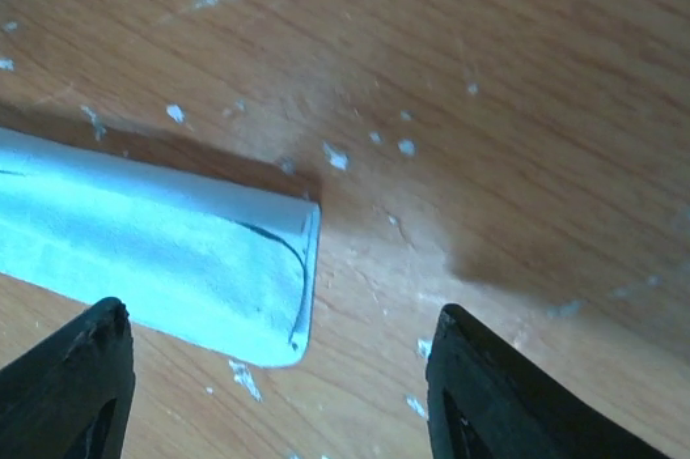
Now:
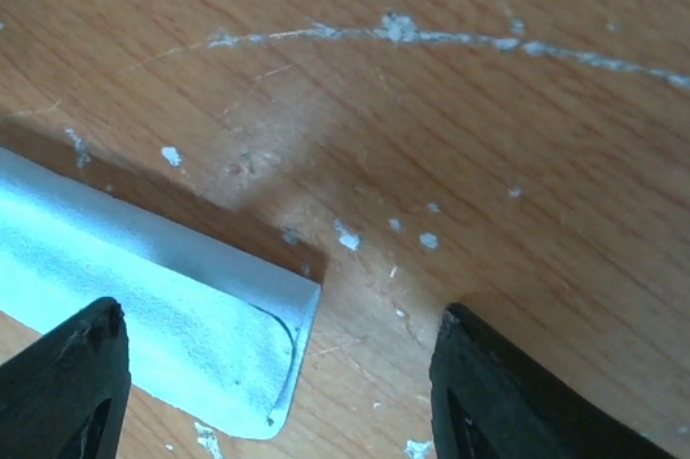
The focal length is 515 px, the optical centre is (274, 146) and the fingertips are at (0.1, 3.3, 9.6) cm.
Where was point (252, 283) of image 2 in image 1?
[260, 214]
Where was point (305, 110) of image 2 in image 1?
[284, 49]
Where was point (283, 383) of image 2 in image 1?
[300, 305]
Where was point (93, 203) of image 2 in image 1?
[111, 168]
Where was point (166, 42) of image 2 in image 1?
[158, 11]
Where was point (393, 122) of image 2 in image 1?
[359, 45]
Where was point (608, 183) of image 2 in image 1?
[550, 65]
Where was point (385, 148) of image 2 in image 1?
[356, 70]
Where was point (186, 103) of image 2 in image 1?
[182, 63]
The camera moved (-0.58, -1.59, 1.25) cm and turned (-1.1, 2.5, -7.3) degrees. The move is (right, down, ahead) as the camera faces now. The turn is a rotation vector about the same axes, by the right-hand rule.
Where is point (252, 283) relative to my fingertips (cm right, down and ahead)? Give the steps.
Match in image 1: (260, 214)
Lens distortion: small
With the camera's turn undone = (260, 214) rotated by (1.1, -2.5, 7.3) degrees = (230, 200)
Parallax in y = 200 − 283 = -83 px
Pixels from centre = 200 − 146 = 54 px
Depth = (focal length × move down − pixels from centre × move ahead) ÷ parallax = (515 × (-1.59) − 54 × 1.25) ÷ (-83) = (-818.85 − 67.5) ÷ (-83) = -886.35 ÷ (-83) = 10.7 cm
Right of the camera = (x − centre x) × depth ÷ focal length = (252 − 274) × 10.7 ÷ 515 = -0.5 cm
Down from the camera = (y − centre y) × depth ÷ focal length = (283 − 146) × 10.7 ÷ 515 = 2.8 cm
From the fingertips = (right, down, depth) − fingertips = (-0.5, 2.8, 10.7) − (0.1, 3.3, 9.6) = (-0.6, -0.5, 1.1) cm
If I closed now, would that point be between the fingertips? maybe
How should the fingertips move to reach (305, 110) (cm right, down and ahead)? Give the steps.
Match in image 1: (284, 49)
Lens distortion: small
With the camera's turn undone = (284, 49) rotated by (1.1, -2.5, 7.3) degrees = (274, 39)
Parallax in y = 39 − 110 = -71 px
Pixels from centre = 39 − 146 = -107 px
Depth = (focal length × move down − pixels from centre × move ahead) ÷ parallax = (515 × (-1.59) − (-107) × 1.25) ÷ (-71) = (-818.85 − (-133.75)) ÷ (-71) = -685.1 ÷ (-71) = 9.6 cm
Right of the camera = (x − centre x) × depth ÷ focal length = (305 − 274) × 9.6 ÷ 515 = 0.6 cm
Down from the camera = (y − centre y) × depth ÷ focal length = (110 − 146) × 9.6 ÷ 515 = -0.7 cm
From the fingertips = (right, down, depth) − fingertips = (0.6, -0.7, 9.6) − (0.1, 3.3, 9.6) = (0.5, -4.0, 0.0) cm
If I closed now, would that point be between the fingertips? no
